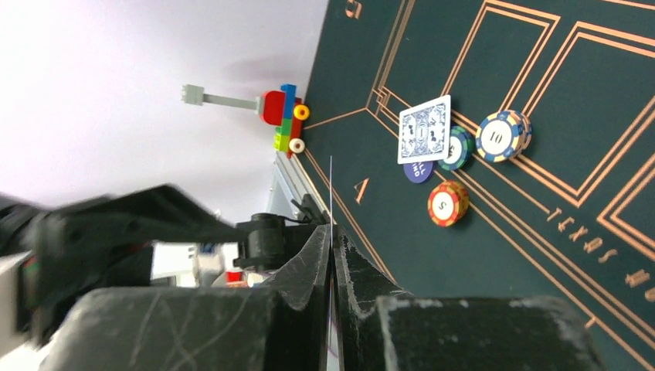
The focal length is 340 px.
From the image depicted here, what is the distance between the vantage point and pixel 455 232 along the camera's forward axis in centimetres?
33.5

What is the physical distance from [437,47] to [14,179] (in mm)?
743

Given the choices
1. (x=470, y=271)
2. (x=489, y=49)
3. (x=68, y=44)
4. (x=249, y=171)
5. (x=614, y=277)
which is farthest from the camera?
(x=249, y=171)

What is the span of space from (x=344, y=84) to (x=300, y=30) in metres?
0.191

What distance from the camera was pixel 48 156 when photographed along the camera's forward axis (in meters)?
0.602

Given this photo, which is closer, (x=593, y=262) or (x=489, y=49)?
(x=593, y=262)

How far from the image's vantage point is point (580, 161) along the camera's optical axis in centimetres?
23.6

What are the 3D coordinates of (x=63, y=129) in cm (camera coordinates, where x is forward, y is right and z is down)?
(58.8, -47.9, -10.8)

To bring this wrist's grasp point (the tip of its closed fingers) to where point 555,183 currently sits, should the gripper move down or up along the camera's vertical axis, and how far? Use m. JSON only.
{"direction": "up", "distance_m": 0.031}

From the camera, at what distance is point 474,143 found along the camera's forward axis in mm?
315

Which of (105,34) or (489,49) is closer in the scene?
(489,49)

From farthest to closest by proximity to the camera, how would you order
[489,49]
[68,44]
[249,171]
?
1. [249,171]
2. [68,44]
3. [489,49]

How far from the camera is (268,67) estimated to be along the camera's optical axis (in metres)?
0.662

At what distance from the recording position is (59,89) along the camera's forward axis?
551mm

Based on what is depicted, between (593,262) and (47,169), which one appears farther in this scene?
(47,169)

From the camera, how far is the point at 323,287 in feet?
0.261

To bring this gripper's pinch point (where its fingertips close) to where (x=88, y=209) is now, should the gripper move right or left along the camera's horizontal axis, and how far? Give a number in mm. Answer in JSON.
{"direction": "left", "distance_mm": 147}

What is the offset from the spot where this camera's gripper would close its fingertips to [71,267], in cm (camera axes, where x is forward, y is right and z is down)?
(5.6, -16.0, 2.1)

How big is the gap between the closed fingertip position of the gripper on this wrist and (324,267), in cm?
5.4

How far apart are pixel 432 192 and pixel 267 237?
267mm

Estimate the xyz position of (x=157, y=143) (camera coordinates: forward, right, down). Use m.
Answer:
(0.665, -0.352, -0.093)

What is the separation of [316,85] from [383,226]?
0.314 meters

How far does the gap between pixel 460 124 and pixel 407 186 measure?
0.325 ft

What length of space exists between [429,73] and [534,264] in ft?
0.714

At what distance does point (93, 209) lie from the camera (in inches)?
8.06

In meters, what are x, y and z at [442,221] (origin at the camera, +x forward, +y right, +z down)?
(0.328, 0.106, 0.031)

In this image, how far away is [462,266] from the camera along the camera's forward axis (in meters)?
0.328
